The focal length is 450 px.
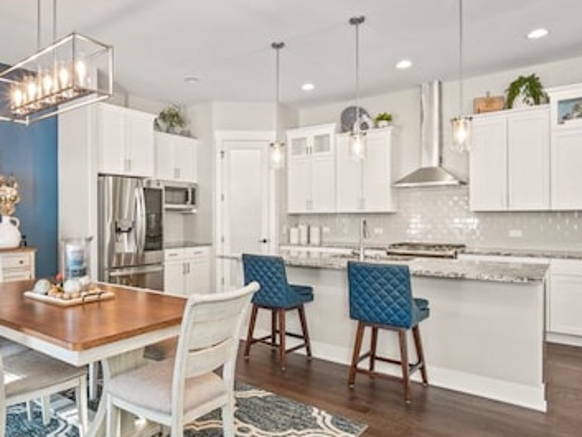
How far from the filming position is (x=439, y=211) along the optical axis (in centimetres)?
590

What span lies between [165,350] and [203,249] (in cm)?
303

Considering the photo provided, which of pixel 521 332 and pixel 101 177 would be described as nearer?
pixel 521 332

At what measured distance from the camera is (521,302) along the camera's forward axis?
3266 millimetres

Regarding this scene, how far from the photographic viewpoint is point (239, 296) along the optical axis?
6.42ft

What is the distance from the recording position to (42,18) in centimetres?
334

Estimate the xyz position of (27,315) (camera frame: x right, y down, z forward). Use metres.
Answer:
(-1.33, 0.49, 2.07)

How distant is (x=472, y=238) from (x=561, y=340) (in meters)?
1.34

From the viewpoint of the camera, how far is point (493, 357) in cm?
336

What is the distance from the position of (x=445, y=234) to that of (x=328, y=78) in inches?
92.5

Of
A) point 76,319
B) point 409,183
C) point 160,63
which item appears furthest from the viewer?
point 409,183

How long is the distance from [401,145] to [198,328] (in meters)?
4.80

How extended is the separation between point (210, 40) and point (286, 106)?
2.61m

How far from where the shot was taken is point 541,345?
3.23 metres

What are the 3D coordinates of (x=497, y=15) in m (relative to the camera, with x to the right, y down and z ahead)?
(1.59, -1.62, 3.99)

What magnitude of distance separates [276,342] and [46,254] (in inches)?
108

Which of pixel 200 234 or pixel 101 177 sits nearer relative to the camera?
pixel 101 177

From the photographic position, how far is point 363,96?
6.32m

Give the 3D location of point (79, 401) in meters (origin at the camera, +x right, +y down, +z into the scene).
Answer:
(-1.16, 1.01, 2.29)

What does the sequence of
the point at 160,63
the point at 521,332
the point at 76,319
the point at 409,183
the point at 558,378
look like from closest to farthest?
the point at 76,319 → the point at 521,332 → the point at 558,378 → the point at 160,63 → the point at 409,183

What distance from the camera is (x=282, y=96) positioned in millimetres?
6174

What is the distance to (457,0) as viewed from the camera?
12.0ft

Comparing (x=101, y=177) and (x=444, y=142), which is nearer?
(x=101, y=177)
